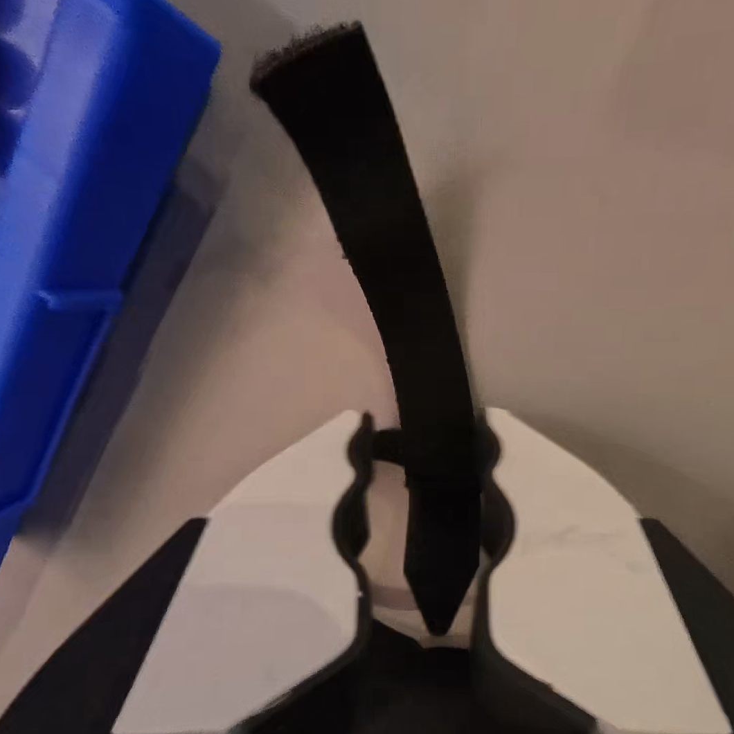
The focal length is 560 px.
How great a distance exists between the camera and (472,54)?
14.4 centimetres

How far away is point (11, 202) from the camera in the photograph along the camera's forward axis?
0.429 ft

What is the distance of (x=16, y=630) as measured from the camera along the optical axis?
0.776ft

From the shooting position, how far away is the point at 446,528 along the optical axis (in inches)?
6.17

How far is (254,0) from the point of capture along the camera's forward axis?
162 mm

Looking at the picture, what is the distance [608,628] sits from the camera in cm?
6.5

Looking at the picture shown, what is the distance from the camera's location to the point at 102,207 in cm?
13.5

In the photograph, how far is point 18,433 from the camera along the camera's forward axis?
159 mm

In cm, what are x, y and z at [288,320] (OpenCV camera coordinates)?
(-2.2, -1.1, 17.1)

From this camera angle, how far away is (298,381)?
0.567 feet
